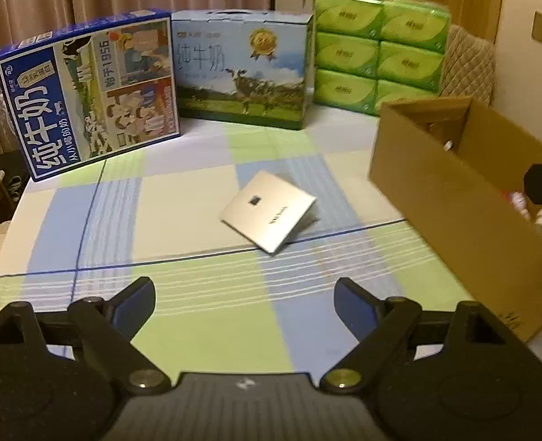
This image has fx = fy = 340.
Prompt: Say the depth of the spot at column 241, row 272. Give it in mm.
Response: Roughly 365 mm from the viewpoint.

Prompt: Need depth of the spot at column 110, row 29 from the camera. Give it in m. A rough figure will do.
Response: Somewhere near 0.38 m.

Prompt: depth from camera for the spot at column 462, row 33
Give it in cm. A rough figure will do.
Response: Roughly 69 cm.

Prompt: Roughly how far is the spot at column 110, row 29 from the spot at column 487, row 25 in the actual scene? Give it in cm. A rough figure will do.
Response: I get 102 cm.

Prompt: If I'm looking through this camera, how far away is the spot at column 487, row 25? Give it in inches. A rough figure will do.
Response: That's 29 in.

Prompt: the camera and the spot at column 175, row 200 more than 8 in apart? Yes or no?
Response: Yes

